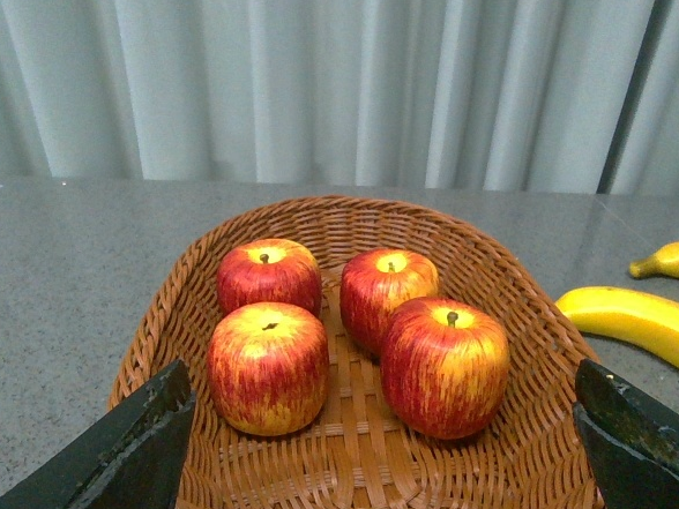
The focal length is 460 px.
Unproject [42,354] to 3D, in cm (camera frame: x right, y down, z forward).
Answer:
(-21.6, 7.3, 32.7)

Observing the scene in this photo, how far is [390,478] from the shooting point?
0.764ft

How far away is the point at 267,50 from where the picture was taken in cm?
57.0

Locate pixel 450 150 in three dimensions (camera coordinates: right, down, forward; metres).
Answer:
(0.153, -0.143, 0.642)

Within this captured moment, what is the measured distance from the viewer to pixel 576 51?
1.942 feet

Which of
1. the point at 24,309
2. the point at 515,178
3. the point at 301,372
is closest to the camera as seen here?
the point at 301,372

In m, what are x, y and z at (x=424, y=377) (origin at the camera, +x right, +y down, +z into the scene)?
(0.042, 0.061, 0.226)

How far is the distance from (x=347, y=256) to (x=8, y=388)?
0.272 m

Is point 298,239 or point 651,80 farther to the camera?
point 651,80

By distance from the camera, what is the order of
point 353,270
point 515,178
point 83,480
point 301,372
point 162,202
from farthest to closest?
point 515,178, point 162,202, point 353,270, point 301,372, point 83,480

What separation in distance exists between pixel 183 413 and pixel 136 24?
1.972ft

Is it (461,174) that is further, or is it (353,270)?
(461,174)

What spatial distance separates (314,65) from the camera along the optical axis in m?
0.616

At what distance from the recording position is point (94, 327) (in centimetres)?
35.8

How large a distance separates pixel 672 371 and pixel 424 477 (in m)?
0.223

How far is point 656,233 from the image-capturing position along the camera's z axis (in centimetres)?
53.8

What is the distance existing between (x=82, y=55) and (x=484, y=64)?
0.527m

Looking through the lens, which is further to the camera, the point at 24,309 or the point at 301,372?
the point at 24,309

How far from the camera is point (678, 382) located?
320mm

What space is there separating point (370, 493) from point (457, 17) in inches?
21.13

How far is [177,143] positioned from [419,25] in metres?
0.357

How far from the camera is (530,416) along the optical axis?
9.59 inches

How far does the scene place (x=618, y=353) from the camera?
34.6 centimetres
